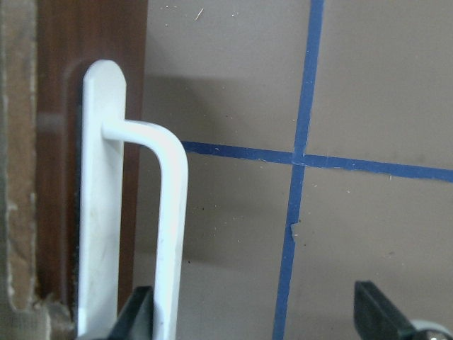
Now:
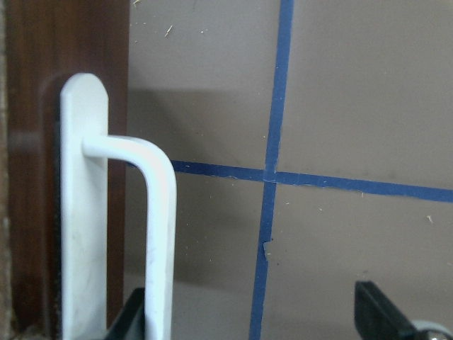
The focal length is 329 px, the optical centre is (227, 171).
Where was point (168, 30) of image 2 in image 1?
[199, 13]
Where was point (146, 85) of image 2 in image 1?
[177, 68]
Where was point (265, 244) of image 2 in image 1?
[292, 226]
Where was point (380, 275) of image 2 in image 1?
[406, 256]
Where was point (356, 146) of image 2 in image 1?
[385, 129]
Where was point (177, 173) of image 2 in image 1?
[205, 155]
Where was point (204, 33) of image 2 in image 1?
[235, 16]
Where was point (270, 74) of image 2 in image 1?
[300, 57]
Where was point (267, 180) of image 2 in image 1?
[296, 163]
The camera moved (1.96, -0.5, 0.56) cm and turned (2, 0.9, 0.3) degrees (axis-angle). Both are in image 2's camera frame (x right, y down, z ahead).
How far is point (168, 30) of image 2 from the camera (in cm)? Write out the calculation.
Same point in image 1: (199, 13)
Lens distortion: small
Without the rotation = (199, 13) rotated by (-2, -0.9, -0.3) degrees = (193, 27)
Disparity in x = 193 − 168 = 25 px
Pixels from centre = 193 − 227 = -34 px
Depth = (focal length × move right − pixels from centre × move ahead) / disparity = (329 × 1.96 − (-34) × 0.56) / 25 = (644.84 − (-19.04)) / 25 = 663.88 / 25 = 26.6 cm
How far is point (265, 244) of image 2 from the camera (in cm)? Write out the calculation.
Same point in image 1: (292, 226)
Lens distortion: small
Without the rotation = (292, 226) rotated by (-2, -0.9, -0.3) degrees = (287, 237)
Disparity in x = 287 − 265 = 22 px
Pixels from centre = 287 − 227 = 60 px
Depth = (focal length × move right − pixels from centre × move ahead) / disparity = (329 × 1.96 − 60 × 0.56) / 22 = (644.84 − 33.6) / 22 = 611.24 / 22 = 27.8 cm
